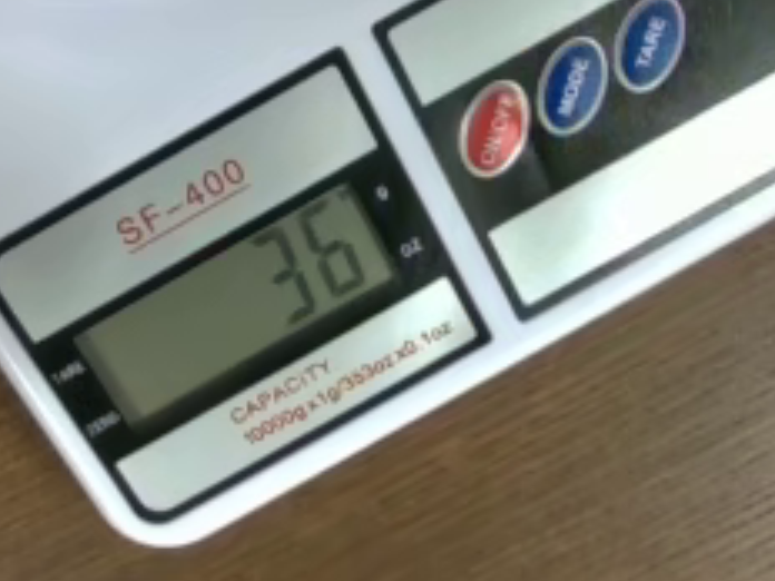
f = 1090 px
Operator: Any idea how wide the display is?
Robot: 1.7 cm
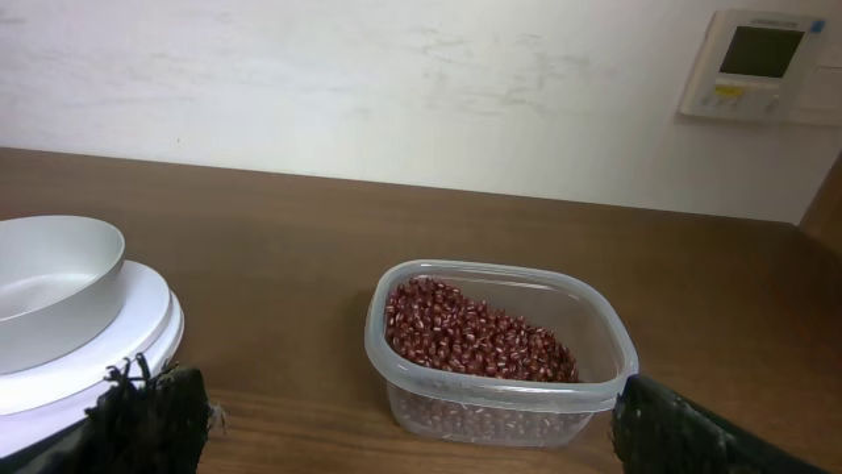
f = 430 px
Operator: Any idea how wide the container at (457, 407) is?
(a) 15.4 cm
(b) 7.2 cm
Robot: (a) 15.4 cm
